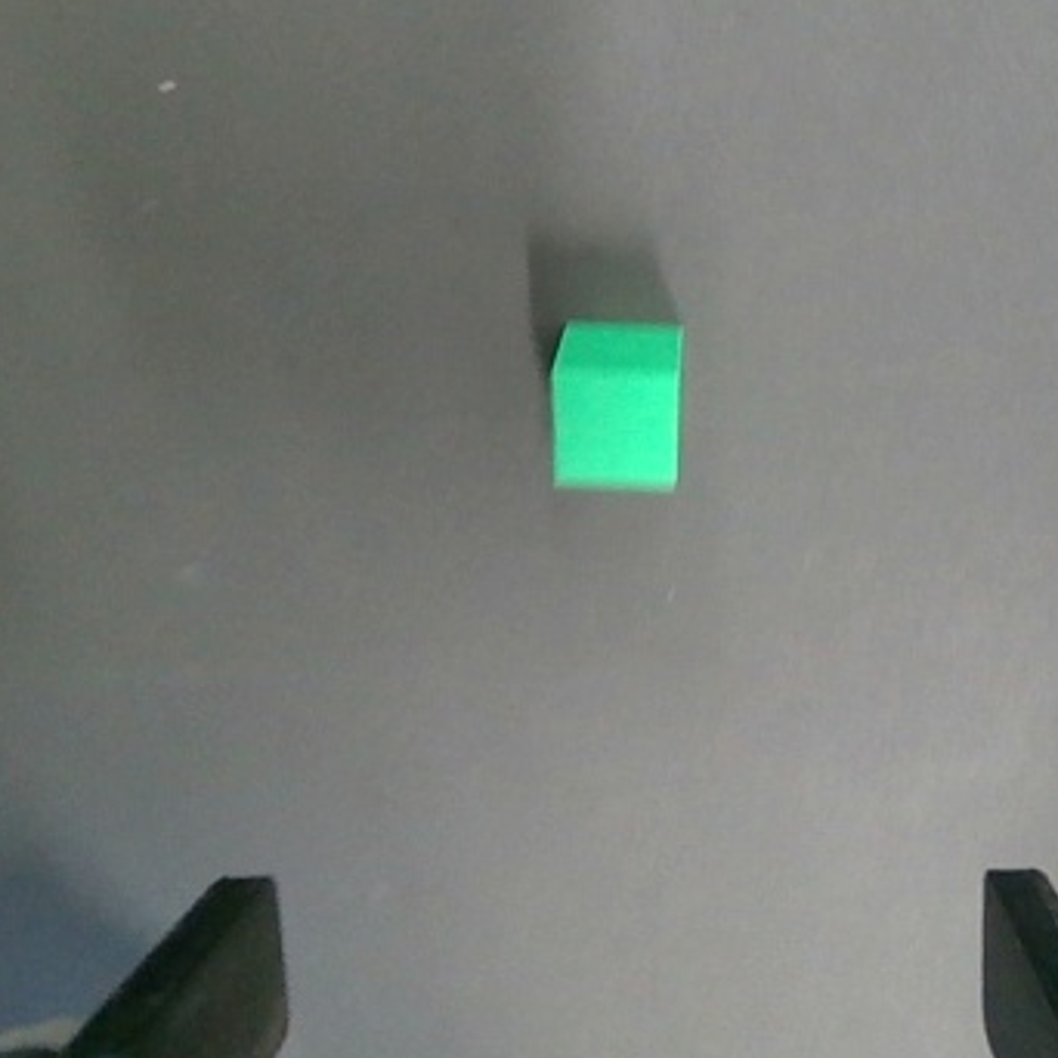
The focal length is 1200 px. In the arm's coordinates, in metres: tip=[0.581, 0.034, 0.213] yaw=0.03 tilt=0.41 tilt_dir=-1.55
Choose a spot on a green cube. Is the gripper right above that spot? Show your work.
Green cube: pixel (620, 406)
Where the gripper would land: (671, 403)
Gap right in the picture ≈ -0.014 m
Gap up in the picture ≈ -0.001 m
Picture right, in the arm's axes = (cos(yaw), sin(yaw)) = (cos(0.03), sin(0.03)) = (1.000, 0.030)
Picture up, in the arm's axes = (-sin(yaw), cos(yaw)) = (-0.030, 1.000)
Move = gap right × picture right + gap up × picture up = -0.014 × (1.000, 0.030) + (-0.001) × (-0.030, 1.000) = (-0.014, -0.001) m
Goal = tip + move = (0.581, 0.034) + (-0.014, -0.001) = (0.567, 0.033) m
Distance to move = √((-0.014)² + (-0.001)²) = 0.014 m
Lined up (within 0.02 m)? 0.014 < 0.02, so yes
